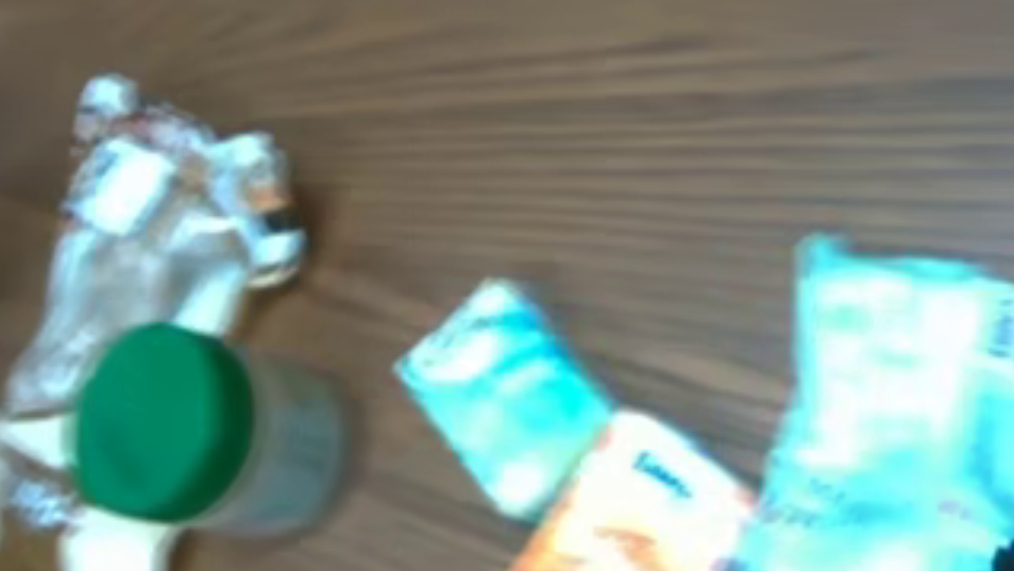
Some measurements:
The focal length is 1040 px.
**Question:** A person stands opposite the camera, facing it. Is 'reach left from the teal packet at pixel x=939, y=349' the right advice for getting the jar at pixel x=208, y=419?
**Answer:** no

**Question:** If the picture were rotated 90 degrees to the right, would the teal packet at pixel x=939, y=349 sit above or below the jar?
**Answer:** below

